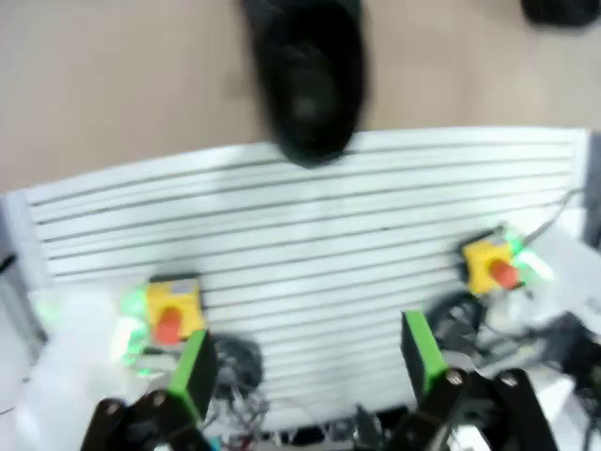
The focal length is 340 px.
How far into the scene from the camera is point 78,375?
33.6 cm

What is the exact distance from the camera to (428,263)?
1.780 ft

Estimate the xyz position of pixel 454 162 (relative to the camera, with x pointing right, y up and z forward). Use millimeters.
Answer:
(228, 106, 478)

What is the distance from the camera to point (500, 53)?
0.289 metres

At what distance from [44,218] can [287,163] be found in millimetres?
381

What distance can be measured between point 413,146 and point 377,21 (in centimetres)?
22.4

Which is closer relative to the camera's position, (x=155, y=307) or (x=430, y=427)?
(x=430, y=427)

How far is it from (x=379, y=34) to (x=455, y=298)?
18.43 inches

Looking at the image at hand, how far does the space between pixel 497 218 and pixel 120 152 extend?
565mm

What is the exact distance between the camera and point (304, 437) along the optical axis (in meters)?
0.661

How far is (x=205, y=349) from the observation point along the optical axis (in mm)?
124

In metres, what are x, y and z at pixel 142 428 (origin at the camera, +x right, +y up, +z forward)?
(-0.050, -0.060, 0.084)

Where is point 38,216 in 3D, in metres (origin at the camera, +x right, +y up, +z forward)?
(-0.408, 0.024, 0.410)

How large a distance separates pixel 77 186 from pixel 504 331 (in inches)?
33.07

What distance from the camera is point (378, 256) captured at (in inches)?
20.55

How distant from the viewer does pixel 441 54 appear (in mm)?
285

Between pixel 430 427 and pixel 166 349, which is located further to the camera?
pixel 166 349

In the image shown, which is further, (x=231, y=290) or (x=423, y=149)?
(x=231, y=290)

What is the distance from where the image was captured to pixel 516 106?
12.42 inches

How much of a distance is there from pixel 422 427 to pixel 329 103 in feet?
0.870

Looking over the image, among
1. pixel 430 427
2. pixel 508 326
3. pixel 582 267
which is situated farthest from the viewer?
pixel 508 326

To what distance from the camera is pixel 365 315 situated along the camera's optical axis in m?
0.566

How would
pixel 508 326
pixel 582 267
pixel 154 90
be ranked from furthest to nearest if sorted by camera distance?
1. pixel 508 326
2. pixel 582 267
3. pixel 154 90
